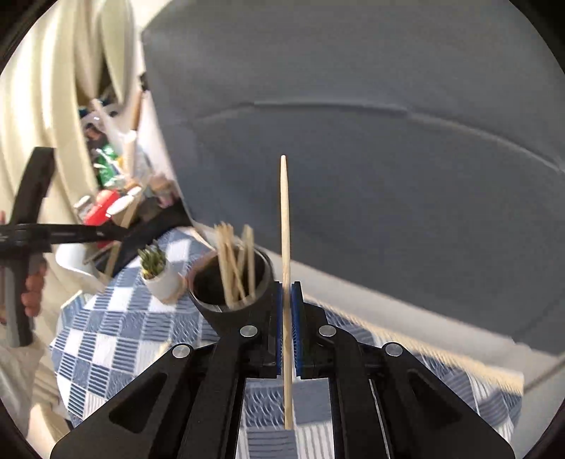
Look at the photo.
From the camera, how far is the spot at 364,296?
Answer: 0.38 meters
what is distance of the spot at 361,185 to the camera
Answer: 0.26 meters
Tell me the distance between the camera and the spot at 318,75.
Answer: 0.20 meters
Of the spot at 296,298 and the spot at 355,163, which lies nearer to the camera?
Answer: the spot at 296,298
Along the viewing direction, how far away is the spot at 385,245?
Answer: 0.29 meters
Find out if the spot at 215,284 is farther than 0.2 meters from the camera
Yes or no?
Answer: yes
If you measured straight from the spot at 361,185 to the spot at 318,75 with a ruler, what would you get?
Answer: 0.15 meters
